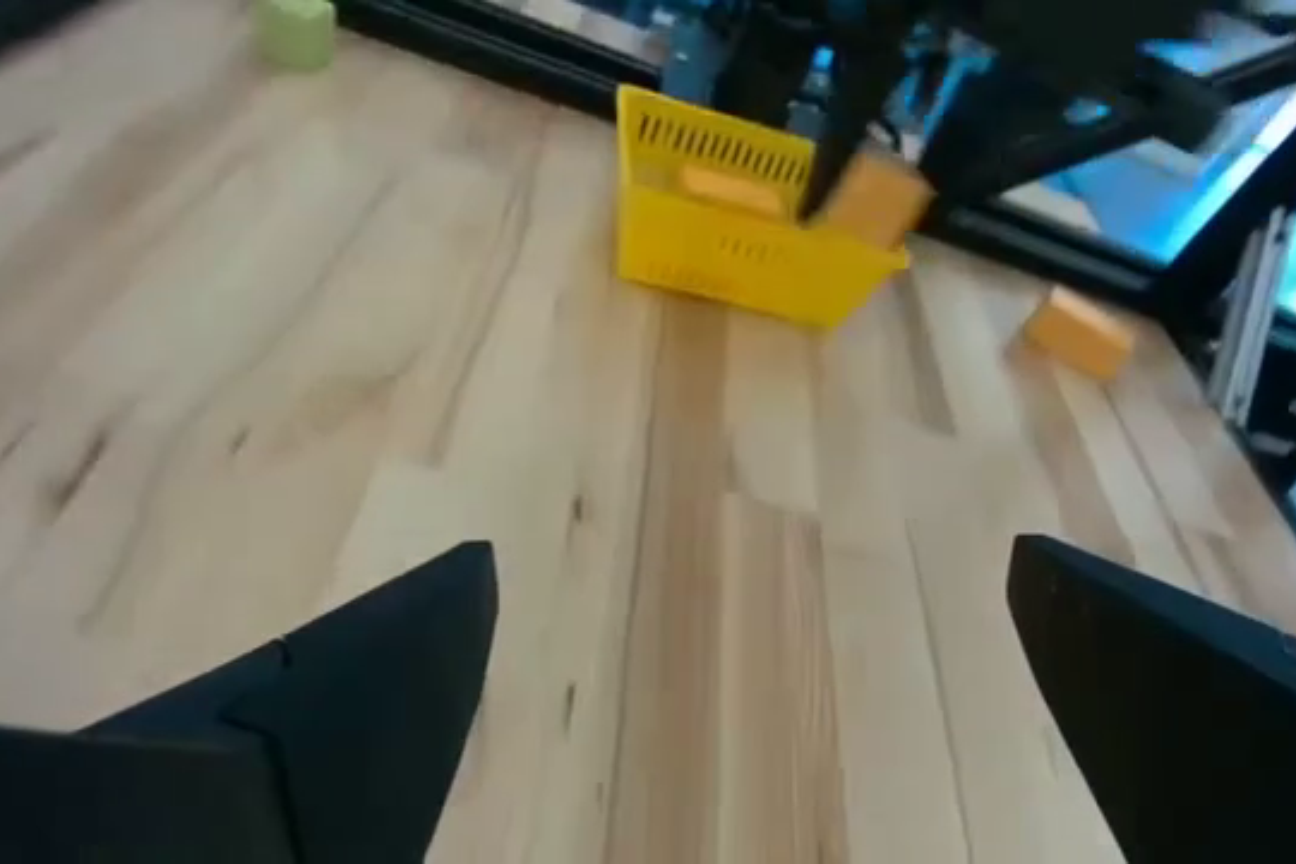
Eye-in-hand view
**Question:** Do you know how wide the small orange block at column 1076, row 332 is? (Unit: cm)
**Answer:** 3.9 cm

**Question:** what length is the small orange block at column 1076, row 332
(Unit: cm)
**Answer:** 6.5 cm

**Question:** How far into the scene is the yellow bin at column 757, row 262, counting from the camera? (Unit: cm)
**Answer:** 39.0 cm

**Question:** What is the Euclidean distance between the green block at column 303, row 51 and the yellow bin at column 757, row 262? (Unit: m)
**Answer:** 0.277 m

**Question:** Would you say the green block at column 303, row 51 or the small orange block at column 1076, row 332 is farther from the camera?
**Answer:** the small orange block

